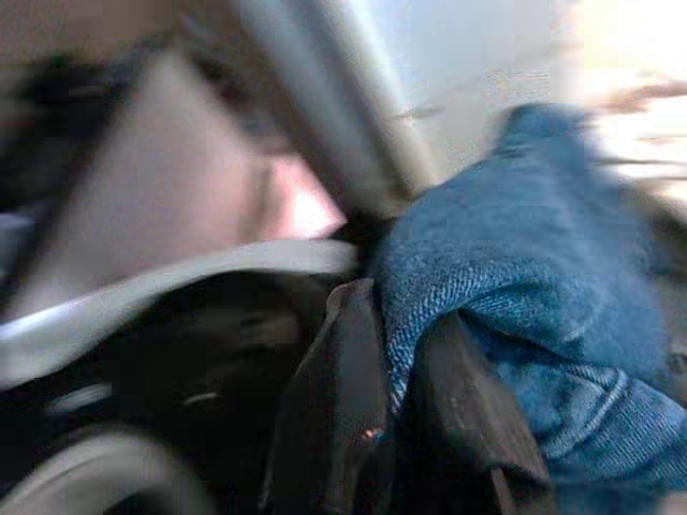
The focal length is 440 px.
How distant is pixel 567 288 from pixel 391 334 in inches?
1.45

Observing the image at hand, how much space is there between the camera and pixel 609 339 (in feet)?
0.292

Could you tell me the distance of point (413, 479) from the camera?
6.6 centimetres

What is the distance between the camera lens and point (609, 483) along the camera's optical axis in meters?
0.090

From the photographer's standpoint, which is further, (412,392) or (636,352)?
(636,352)

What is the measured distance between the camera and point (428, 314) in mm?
71

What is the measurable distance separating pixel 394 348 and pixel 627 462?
5.7 cm

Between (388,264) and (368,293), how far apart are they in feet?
0.048

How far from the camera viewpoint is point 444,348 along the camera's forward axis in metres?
0.067

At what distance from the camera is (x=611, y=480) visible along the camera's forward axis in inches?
3.49

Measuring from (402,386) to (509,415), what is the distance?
0.053ft

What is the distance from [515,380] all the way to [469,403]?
0.033 m

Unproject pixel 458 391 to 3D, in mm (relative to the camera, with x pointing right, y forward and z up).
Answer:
(16, 61, -19)

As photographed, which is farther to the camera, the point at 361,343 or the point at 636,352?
the point at 636,352

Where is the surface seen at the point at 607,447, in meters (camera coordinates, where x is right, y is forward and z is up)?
(0.051, 0.086, -0.038)

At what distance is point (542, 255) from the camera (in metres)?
0.085

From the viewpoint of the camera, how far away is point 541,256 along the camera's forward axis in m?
0.085

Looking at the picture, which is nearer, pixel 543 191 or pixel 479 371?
pixel 479 371

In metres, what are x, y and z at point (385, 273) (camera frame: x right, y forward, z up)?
(0.008, 0.092, -0.003)

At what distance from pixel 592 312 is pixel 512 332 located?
18 millimetres

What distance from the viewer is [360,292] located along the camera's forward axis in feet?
0.268
